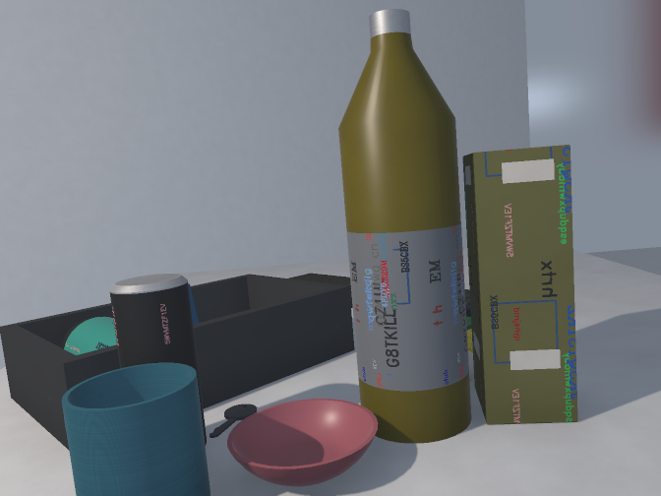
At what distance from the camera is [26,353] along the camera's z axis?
49.3 centimetres

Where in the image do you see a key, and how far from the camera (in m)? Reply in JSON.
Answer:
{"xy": [233, 416], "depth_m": 0.462}

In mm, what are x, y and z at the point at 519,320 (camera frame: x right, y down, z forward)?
(140, 53, 394)

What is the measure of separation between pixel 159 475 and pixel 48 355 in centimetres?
18.6

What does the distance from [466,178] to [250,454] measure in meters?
0.266

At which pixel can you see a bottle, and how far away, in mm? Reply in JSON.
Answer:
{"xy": [405, 242], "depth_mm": 373}

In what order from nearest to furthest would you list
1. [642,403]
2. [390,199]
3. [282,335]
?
1. [390,199]
2. [642,403]
3. [282,335]

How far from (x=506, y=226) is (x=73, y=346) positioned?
0.424m

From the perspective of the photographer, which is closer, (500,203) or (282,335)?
(500,203)

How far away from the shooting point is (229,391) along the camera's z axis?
1.672 feet

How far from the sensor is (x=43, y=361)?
45.2 centimetres

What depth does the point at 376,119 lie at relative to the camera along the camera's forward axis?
36.7 cm

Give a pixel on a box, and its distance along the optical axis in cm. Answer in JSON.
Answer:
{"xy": [522, 283], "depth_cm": 39.0}

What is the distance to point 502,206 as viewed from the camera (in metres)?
0.385

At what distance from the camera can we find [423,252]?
374mm

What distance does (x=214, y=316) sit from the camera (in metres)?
0.709

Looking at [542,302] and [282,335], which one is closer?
[542,302]

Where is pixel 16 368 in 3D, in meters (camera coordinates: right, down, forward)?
(-0.300, 0.115, 0.531)

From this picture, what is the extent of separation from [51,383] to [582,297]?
0.668m

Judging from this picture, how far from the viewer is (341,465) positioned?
0.332 m

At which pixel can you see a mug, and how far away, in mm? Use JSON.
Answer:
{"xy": [138, 433], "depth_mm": 302}
